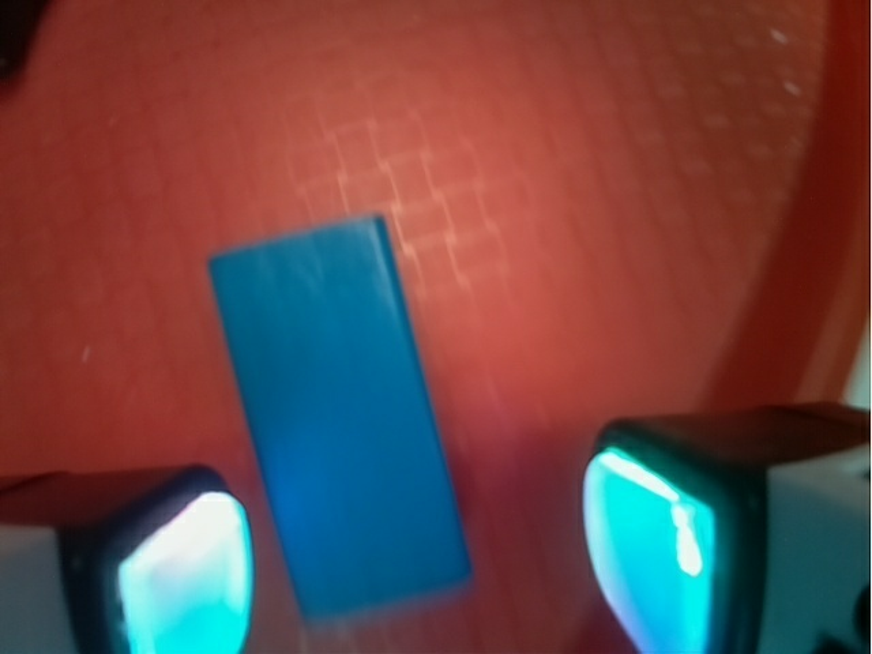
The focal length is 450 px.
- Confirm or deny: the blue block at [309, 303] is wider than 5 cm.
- No
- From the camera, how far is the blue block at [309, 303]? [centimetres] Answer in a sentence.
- From the viewpoint of this photo, the blue block at [309, 303] is 6.8 cm away.
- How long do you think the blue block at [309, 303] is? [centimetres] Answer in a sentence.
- In real life, the blue block at [309, 303] is about 5.9 cm long.
